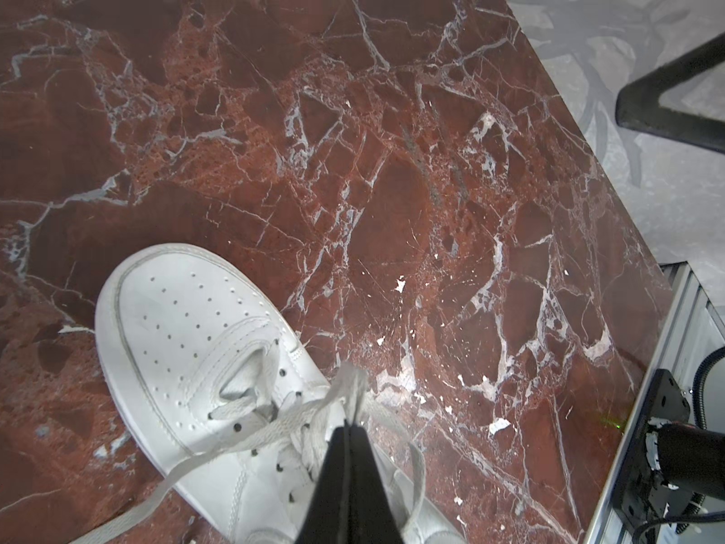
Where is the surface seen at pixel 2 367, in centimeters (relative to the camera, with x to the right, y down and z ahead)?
(-19.2, 4.8, 15.4)

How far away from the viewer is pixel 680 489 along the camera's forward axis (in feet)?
1.252

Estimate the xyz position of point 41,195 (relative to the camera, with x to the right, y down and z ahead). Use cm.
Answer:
(-19.2, -4.3, 17.4)

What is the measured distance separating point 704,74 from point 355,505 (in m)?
0.202

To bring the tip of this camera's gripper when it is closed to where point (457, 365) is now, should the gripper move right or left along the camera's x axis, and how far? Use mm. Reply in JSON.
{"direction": "right", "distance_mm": 92}

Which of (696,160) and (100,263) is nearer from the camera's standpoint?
(100,263)

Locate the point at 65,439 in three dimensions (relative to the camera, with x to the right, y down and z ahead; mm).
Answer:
(-163, 86, 160)

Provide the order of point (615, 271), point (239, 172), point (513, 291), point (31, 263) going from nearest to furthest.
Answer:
point (31, 263) < point (239, 172) < point (513, 291) < point (615, 271)

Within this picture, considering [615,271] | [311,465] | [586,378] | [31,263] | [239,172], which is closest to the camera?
[311,465]

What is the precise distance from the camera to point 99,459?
16.5 cm

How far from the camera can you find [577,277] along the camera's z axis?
0.396 meters

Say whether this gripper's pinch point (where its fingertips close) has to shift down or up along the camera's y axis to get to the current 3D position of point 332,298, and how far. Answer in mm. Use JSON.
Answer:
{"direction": "up", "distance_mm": 31}

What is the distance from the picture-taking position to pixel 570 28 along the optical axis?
47.4cm

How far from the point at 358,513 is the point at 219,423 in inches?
4.11

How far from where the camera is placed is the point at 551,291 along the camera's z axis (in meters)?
0.368

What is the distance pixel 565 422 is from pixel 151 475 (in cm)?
38.1

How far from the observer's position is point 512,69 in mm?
418

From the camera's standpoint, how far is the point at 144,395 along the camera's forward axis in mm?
146

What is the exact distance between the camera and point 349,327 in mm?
246

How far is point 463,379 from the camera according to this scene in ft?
0.944

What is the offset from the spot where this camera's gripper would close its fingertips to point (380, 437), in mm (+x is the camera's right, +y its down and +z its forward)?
(18, 71, 147)

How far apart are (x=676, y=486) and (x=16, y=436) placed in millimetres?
602

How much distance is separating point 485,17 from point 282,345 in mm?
481

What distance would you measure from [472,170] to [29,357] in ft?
1.272

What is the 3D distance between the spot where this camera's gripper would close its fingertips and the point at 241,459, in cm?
7.8

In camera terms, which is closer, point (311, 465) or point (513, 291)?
point (311, 465)

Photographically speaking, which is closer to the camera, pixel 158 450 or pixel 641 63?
pixel 158 450
